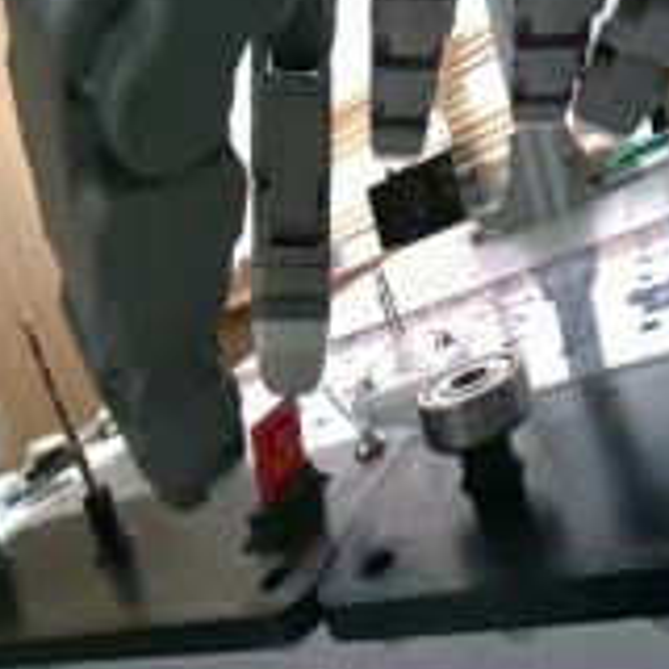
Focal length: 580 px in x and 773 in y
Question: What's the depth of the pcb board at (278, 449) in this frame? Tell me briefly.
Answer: That's 15.0 cm.

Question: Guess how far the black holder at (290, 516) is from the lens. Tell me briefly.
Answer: Roughly 14.2 cm from the viewpoint.

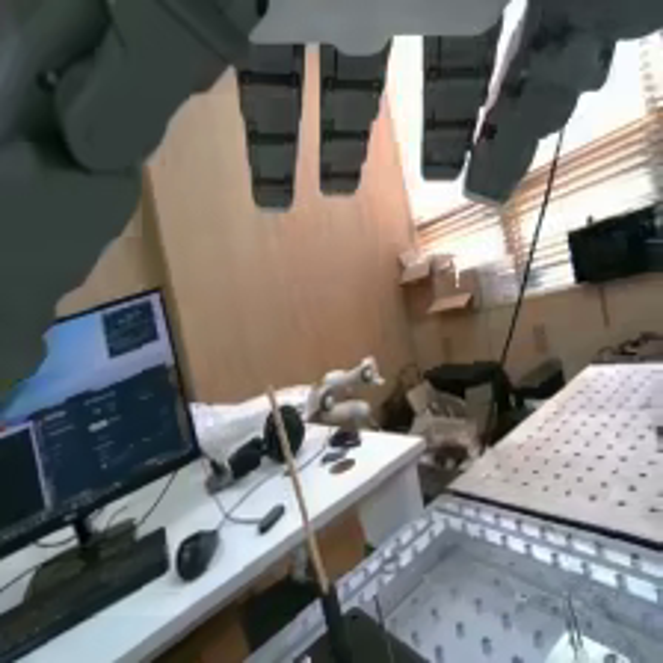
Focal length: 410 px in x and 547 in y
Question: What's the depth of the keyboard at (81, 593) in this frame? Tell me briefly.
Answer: That's 68.2 cm.

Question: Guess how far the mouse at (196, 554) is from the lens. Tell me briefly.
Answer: Roughly 65.4 cm from the viewpoint.

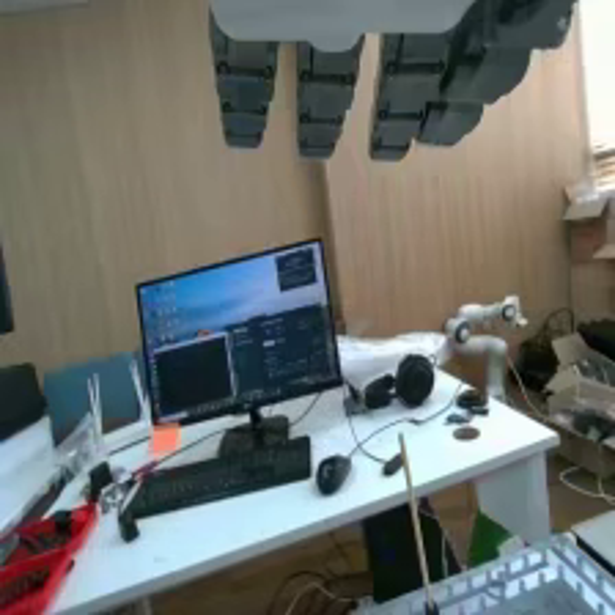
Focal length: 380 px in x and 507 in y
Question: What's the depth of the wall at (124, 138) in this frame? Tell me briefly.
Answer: That's 256.9 cm.

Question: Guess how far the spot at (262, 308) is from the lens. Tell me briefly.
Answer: Roughly 104.4 cm from the viewpoint.

